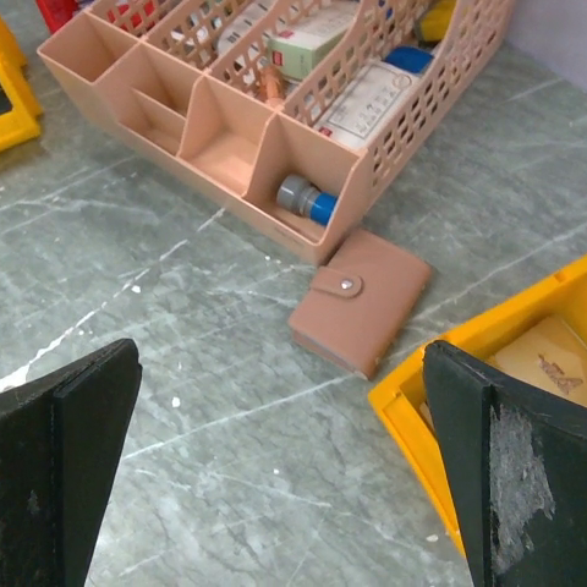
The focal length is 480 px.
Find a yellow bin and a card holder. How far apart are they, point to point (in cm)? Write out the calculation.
Yellow bin: at (535, 330), depth ≈ 36.2 cm
Card holder: at (369, 300), depth ≈ 38.0 cm
Gap in the image plane ≈ 12.5 cm
Depth gap = 38.0 - 36.2 = 1.8 cm
Total distance = √(gap in the image plane² + depth gap²) = √(12.5² + 1.8²) = 12.6 cm
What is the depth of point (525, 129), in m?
0.456
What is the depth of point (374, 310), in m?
0.377
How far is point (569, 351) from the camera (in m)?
0.354
